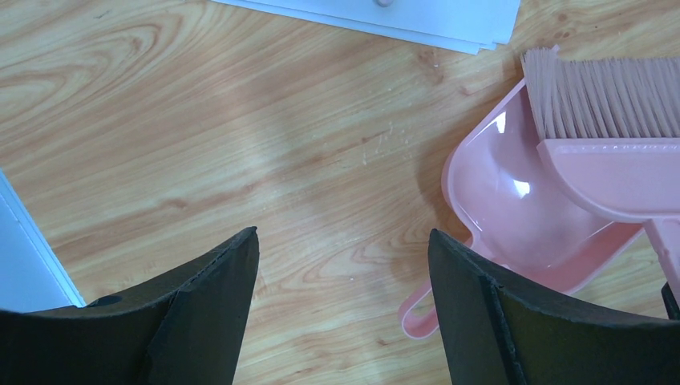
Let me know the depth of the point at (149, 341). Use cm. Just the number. 6.6
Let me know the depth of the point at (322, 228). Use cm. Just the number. 26.5
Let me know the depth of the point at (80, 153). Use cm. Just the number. 25.3
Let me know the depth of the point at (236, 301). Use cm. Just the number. 11.9
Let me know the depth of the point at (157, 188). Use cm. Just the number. 25.9
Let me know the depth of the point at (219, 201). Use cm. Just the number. 26.1
